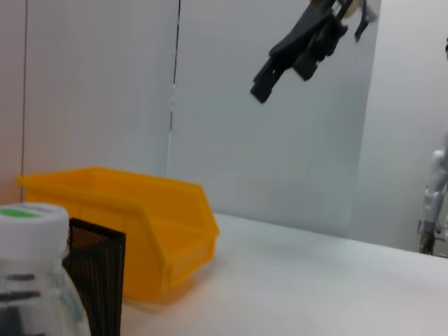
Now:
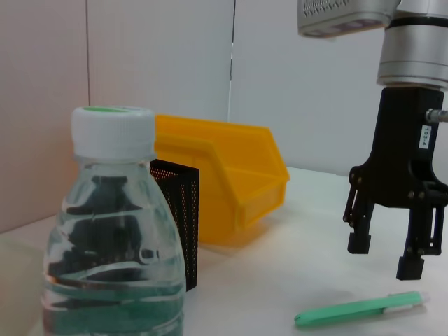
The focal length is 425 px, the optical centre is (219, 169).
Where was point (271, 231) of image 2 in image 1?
[199, 285]
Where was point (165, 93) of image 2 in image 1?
[103, 143]
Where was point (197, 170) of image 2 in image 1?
[124, 235]
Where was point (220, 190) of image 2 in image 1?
[148, 249]
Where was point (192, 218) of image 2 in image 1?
[117, 281]
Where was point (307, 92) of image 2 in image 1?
[242, 145]
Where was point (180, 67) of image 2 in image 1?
[120, 118]
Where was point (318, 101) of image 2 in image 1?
[252, 154]
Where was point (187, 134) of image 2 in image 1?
[122, 186]
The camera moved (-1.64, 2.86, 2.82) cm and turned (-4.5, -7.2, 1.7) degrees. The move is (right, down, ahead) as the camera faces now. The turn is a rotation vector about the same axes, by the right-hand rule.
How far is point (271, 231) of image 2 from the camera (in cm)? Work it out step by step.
Match in image 1: (199, 285)
Lens distortion: small
Without the rotation = (199, 285) rotated by (4.5, 7.2, -1.7) degrees = (255, 250)
Disparity in y = 250 - 231 = 19 px
Pixels from centre = 250 - 169 = 81 px
Depth = (focal length * move down - pixels from centre * move ahead) / disparity = (425 * 2.86 - 81 * 2.82) / 19 = (1215.5 - 228.42) / 19 = 987.08 / 19 = 52.0 cm
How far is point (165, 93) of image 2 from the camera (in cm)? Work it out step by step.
Match in image 1: (103, 143)
Lens distortion: small
Without the rotation = (103, 143) rotated by (4.5, 7.2, -1.7) degrees = (157, 113)
Disparity in y = 113 - 93 = 20 px
Pixels from centre = 113 - 169 = -56 px
Depth = (focal length * move down - pixels from centre * move ahead) / disparity = (425 * 2.86 - (-56) * 2.82) / 20 = (1215.5 - (-157.92)) / 20 = 1373.42 / 20 = 68.7 cm
